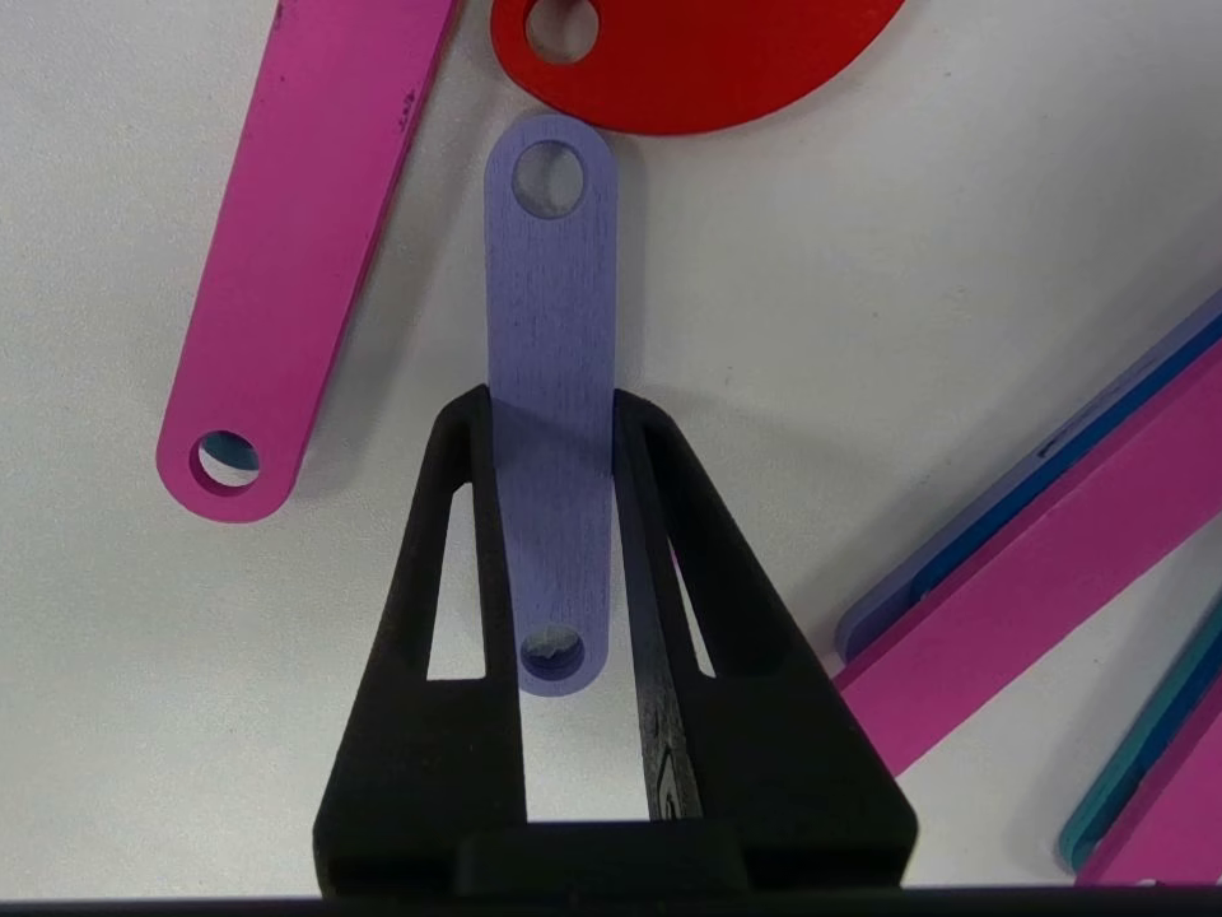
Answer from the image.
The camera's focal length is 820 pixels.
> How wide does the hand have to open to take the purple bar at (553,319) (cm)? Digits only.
1.7
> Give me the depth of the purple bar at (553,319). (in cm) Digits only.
11.2
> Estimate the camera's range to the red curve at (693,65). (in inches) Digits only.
4.1
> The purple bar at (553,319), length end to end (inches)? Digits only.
3.3
